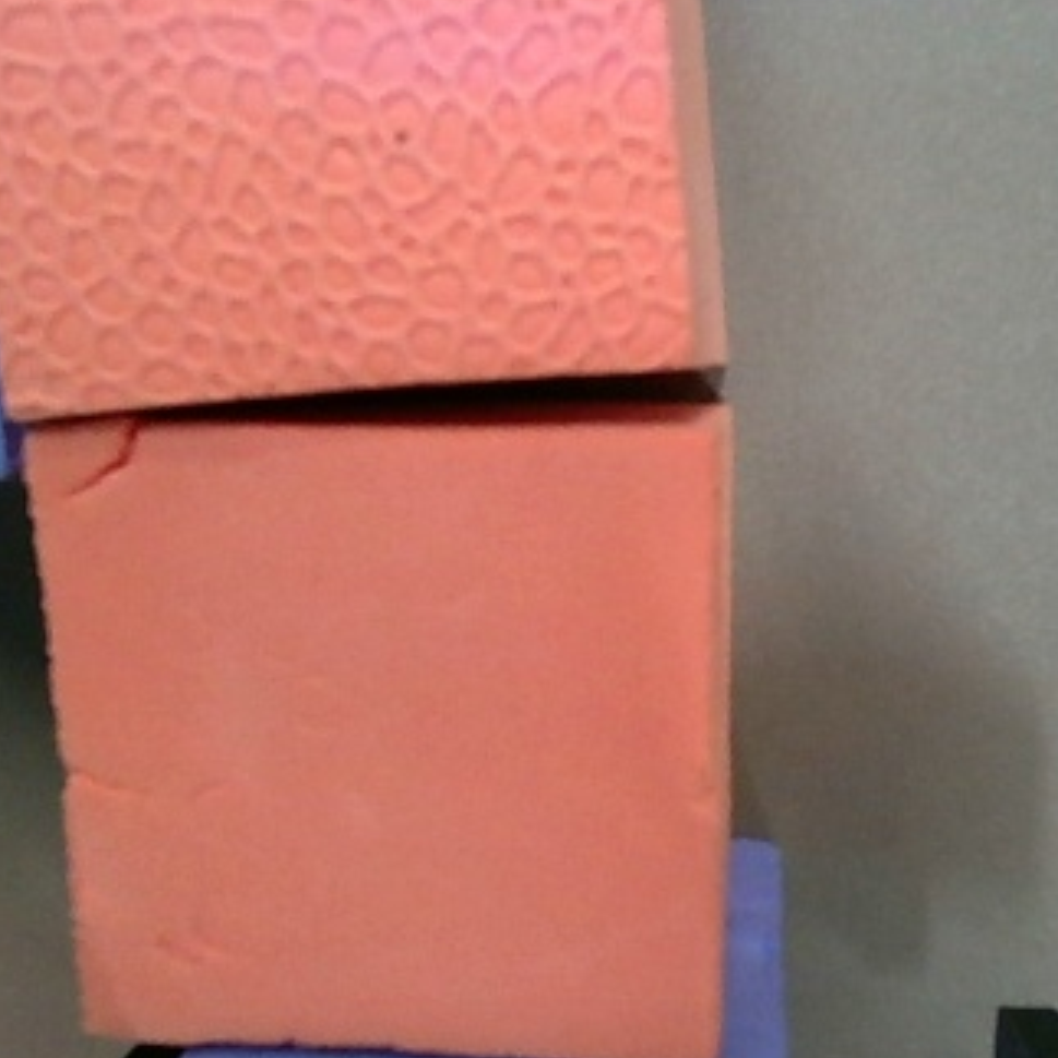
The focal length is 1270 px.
Would the orange block seen at (391, 660) go between two walls 100 mm apart? (Y/N)
Y

